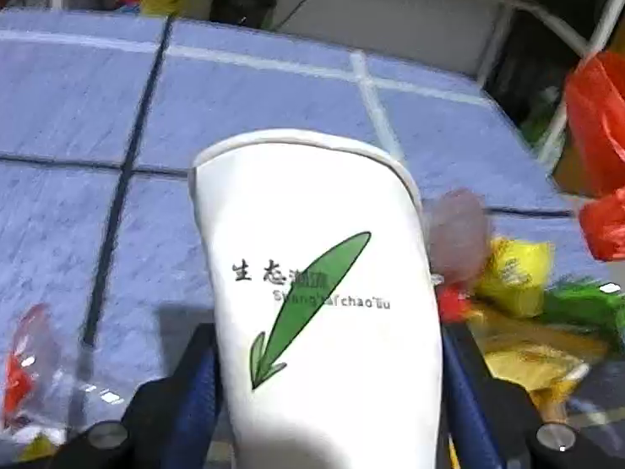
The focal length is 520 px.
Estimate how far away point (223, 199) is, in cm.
11.4
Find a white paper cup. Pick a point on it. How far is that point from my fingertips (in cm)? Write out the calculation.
Where the fingertips would meet: at (328, 334), depth ≈ 13.1 cm
White paper cup: at (310, 224), depth ≈ 11.1 cm
Forward = object depth - fingertip depth = 11.1 - 13.1 = -2.0 cm
Right of the fingertips ≈ -0.4 cm
Down from the fingertips ≈ -2.9 cm
Distance = sqrt(forward^2 + right^2 + down^2) = sqrt((-2.0)^2 + (-0.4)^2 + (-2.9)^2) = 3.5 cm
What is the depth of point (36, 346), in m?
0.138
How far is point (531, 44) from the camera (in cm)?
115.8
